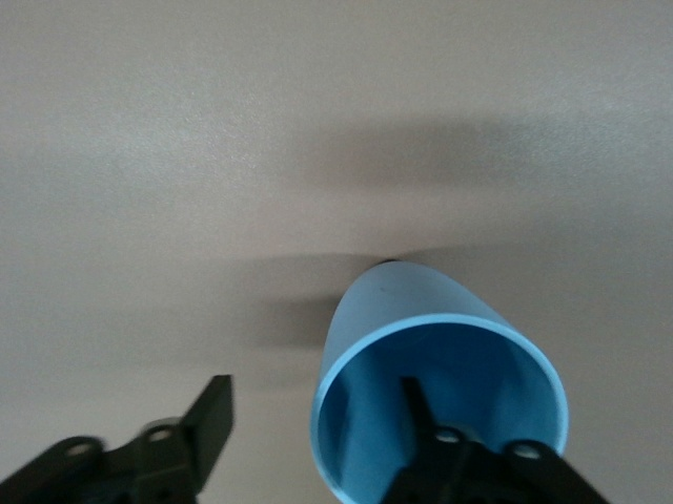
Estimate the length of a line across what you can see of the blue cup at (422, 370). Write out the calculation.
Physical size ≈ 6.1 cm
Endpoints: (314, 401), (530, 341)
Apparent size = sqrt((530 - 314)^2 + (401 - 341)^2) = 224 px
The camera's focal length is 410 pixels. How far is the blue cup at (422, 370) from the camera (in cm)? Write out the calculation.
Distance = focal length * physical size / apparent size = 410 * 6.1 / 224 = 11.2 cm
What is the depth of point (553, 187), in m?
0.202
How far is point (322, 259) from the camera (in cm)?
21.1
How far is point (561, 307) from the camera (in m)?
0.218
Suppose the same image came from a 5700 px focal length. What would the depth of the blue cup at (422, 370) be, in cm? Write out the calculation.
Distance = focal length * physical size / apparent size = 5700 * 6.1 / 224 = 155.2 cm
